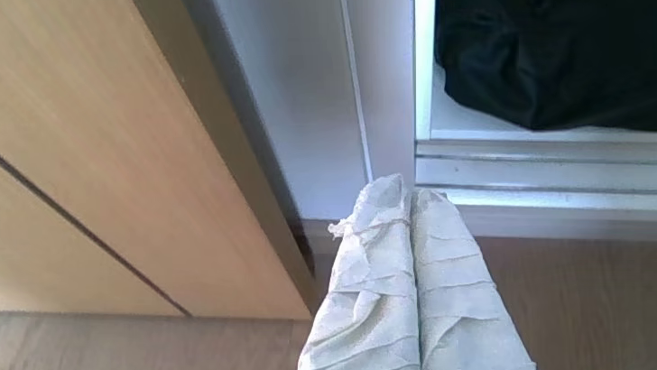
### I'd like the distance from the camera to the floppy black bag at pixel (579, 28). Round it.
73 centimeters

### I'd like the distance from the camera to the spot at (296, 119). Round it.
54 centimeters

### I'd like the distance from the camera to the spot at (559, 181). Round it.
72 centimeters

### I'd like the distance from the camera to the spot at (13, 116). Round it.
35 centimeters

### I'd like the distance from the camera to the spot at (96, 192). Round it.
43 centimeters

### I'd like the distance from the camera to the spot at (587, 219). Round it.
72 centimeters

